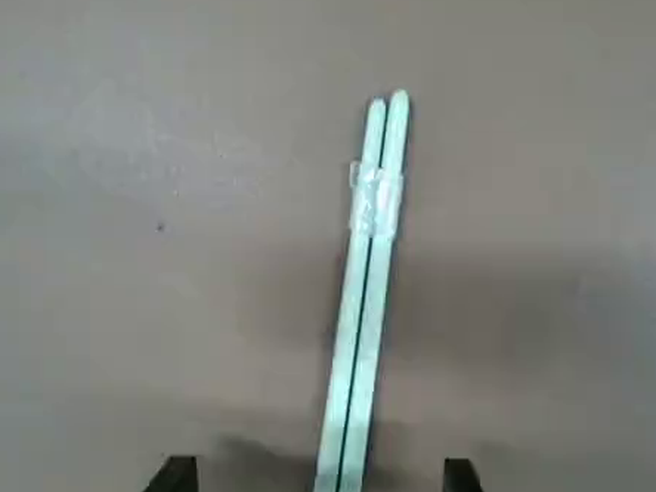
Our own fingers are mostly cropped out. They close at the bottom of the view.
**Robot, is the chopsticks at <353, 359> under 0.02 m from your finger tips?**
No

